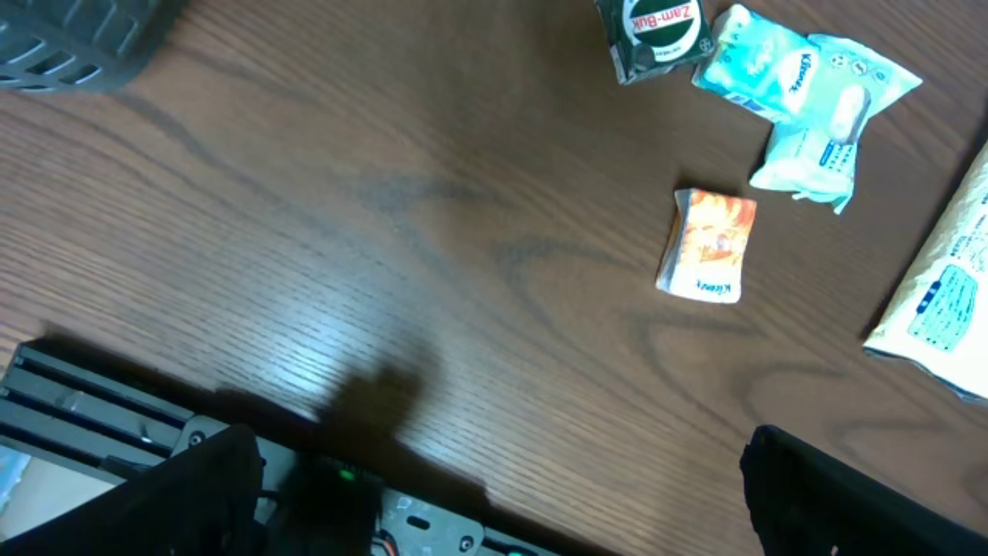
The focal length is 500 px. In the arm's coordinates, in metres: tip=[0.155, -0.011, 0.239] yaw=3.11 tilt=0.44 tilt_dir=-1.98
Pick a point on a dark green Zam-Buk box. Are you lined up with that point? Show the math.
Dark green Zam-Buk box: pixel (656, 30)
Where the gripper would land: (432, 308)
Gap right in the image: about 0.143 m
Gap up in the image: about 0.187 m
Image right, in the arm's axes = (cos(yaw), sin(yaw)) = (cos(3.11), sin(3.11)) = (-1.000, 0.032)
Image up, in the arm's axes = (-sin(yaw), cos(yaw)) = (-0.032, -1.000)
Move = gap right * image right + gap up * image up = 0.143 * (-1.000, 0.032) + 0.187 * (-0.032, -1.000) = (-0.149, -0.182) m
New position = tip + move = (0.155, -0.011) + (-0.149, -0.182) = (0.006, -0.193) m
Distance to move = sqrt((-0.149)^2 + (-0.182)^2) = 0.235 m
Lined up (within 0.02 m)? 0.235 >= 0.02, so no
